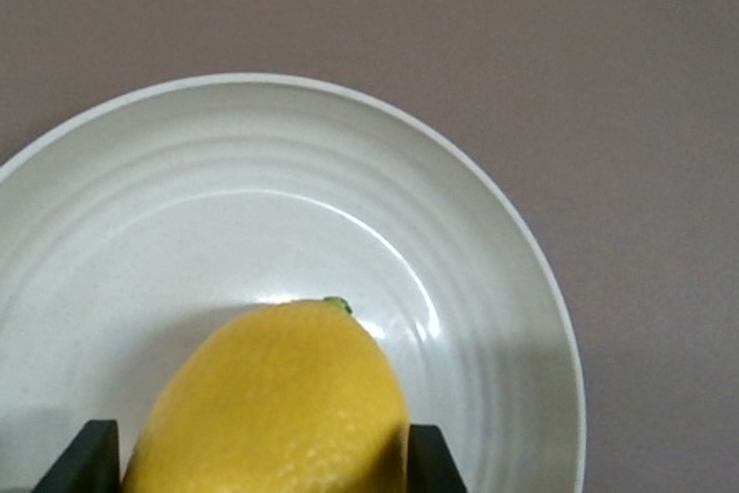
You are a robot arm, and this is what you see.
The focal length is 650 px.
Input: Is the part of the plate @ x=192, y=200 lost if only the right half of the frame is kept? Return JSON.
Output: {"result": "yes"}
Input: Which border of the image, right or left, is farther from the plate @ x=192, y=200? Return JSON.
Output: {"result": "right"}
